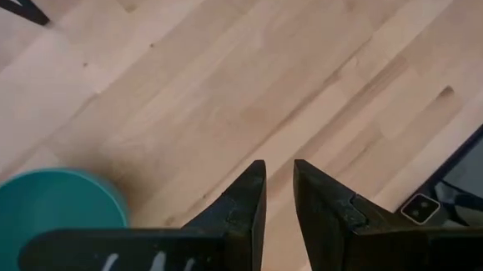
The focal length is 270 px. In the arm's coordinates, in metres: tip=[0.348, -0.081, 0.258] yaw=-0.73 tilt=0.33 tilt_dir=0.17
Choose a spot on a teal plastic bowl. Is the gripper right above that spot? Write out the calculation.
Teal plastic bowl: pixel (51, 198)
Going straight down, the gripper lands at: (223, 121)
Error right in the picture: about -0.213 m
Error up in the picture: about -0.090 m
Picture right, in the arm's axes = (cos(yaw), sin(yaw)) = (cos(-0.73), sin(-0.73)) = (0.745, -0.667)
Picture up, in the arm's axes = (-sin(yaw), cos(yaw)) = (0.667, 0.745)
Move = error right * picture right + error up * picture up = -0.213 * (0.745, -0.667) + (-0.090) * (0.667, 0.745) = (-0.219, 0.075) m
Target = tip + move = (0.348, -0.081) + (-0.219, 0.075) = (0.129, -0.006) m
Distance to move = sqrt((-0.219)^2 + 0.075^2) = 0.231 m
Lined up (within 0.02 m)? 0.231 >= 0.02, so no
